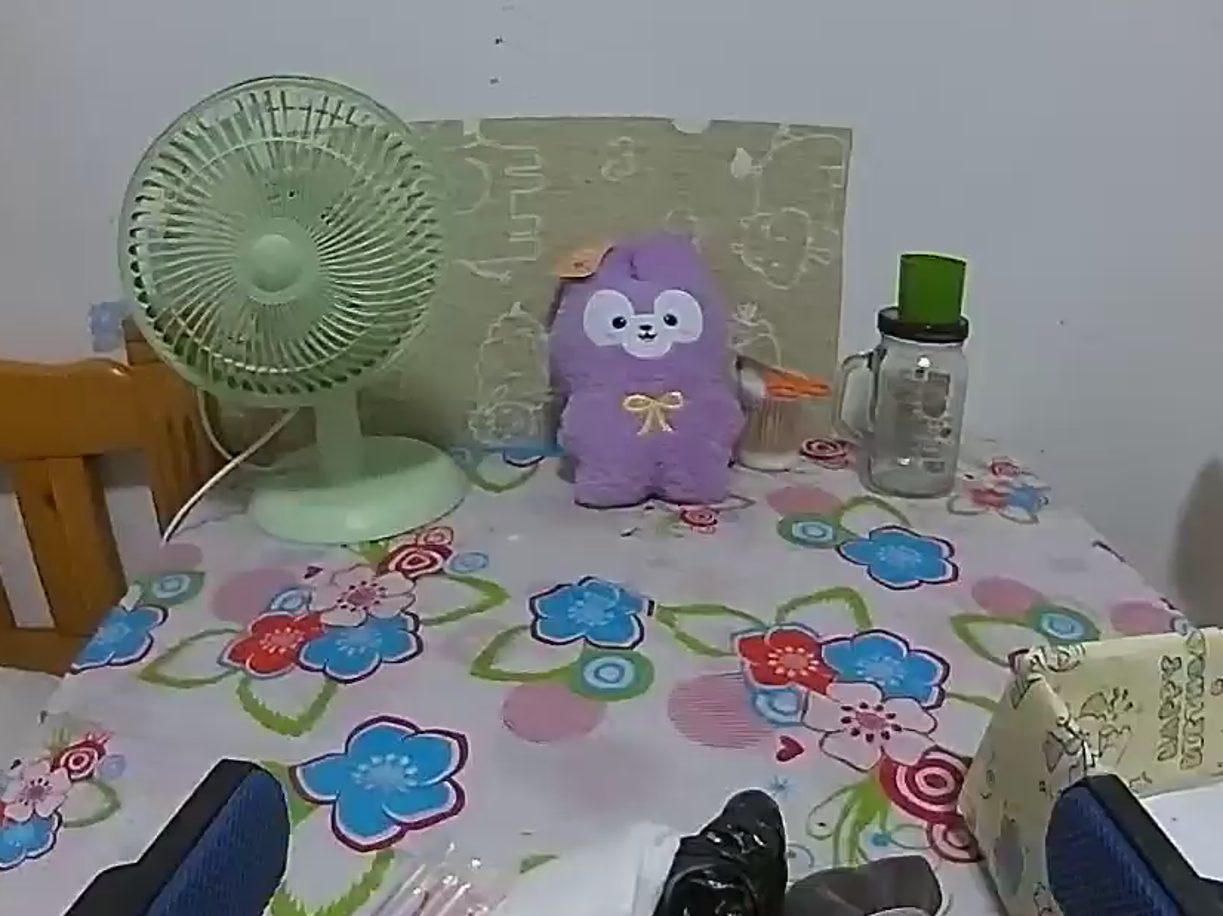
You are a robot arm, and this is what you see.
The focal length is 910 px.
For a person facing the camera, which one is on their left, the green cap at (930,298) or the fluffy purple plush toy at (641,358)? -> the green cap
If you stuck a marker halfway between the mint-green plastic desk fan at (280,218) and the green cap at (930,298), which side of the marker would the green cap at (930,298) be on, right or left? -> right
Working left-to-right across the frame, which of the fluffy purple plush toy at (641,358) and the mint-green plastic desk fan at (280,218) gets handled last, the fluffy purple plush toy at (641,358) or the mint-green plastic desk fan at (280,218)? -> the fluffy purple plush toy
